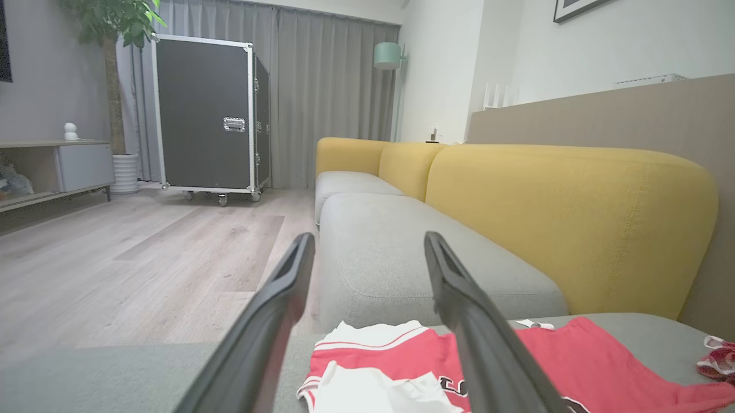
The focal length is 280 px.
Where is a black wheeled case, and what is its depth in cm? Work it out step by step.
Location: (207, 115)
Edge pixels: (203, 192), (218, 39)
Apparent size = sqrt((218 - 203)^2 + (192 - 39)^2) = 154 px
Actual size: about 117.4 cm
Distance from the camera = focal length * actual size / apparent size = 280 * 117.4 / 154 = 213.5 cm
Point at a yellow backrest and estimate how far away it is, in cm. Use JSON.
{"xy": [574, 218], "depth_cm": 70.2}
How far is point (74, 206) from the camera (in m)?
2.02
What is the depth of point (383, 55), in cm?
284.4
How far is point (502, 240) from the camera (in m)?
0.95
